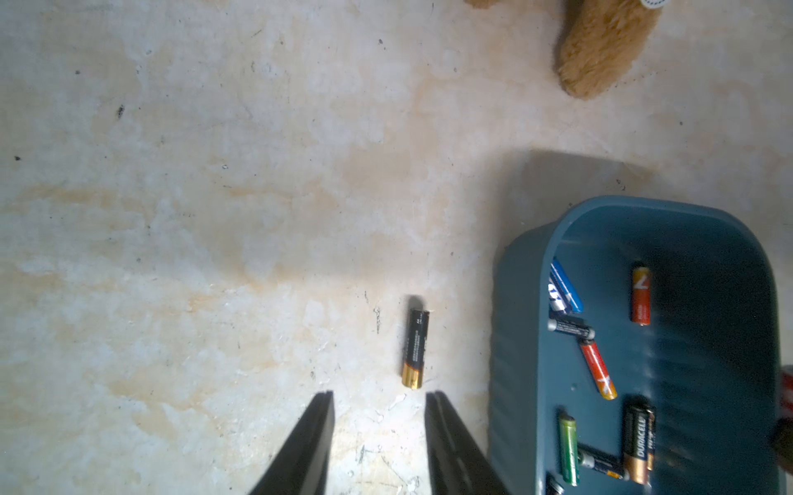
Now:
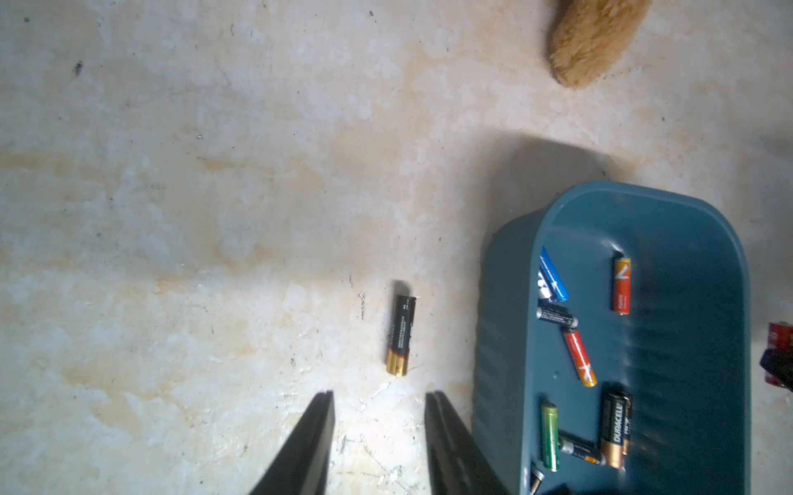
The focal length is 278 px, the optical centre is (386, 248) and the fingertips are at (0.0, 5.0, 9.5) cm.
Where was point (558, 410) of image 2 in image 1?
[576, 423]
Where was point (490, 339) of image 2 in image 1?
[504, 351]
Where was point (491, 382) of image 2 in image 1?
[505, 394]
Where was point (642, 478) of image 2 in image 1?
[669, 494]
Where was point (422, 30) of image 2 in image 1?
[429, 53]
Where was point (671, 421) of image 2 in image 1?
[698, 436]
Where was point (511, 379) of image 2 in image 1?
[524, 391]
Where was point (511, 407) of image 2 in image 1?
[525, 419]
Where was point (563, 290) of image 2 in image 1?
[578, 302]
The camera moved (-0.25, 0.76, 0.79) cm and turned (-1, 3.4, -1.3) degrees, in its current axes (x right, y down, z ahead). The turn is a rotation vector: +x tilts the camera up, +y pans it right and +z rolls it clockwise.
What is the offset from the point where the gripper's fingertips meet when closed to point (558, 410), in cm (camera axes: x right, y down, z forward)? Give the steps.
Same point in image 1: (576, 423)
Lens distortion: small, but non-square pixels can throw off triangulation
Depth by eye ≈ 21.4 cm
Right of the camera ≈ 13.3 cm
Down from the camera ≈ 11.7 cm
Offset = (right, down, depth) - fingertips = (13.3, 11.7, 21.4) - (0.0, 5.0, 9.5) = (13.3, 6.7, 11.9) cm
Between the fingers? no
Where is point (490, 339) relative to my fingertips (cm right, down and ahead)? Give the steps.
Same point in image 1: (504, 351)
Lens distortion: small
With the camera's turn undone = (504, 351) rotated by (1, -3.4, 1.3) degrees = (482, 346)
Disparity in x = 482 - 490 = -8 px, too small to triangulate
Depth by eye ≈ 18.4 cm
Right of the camera ≈ 7.0 cm
Down from the camera ≈ 5.7 cm
Offset = (right, down, depth) - fingertips = (7.0, 5.7, 18.4) - (0.0, 5.0, 9.5) = (7.0, 0.7, 8.9) cm
Between the fingers? no
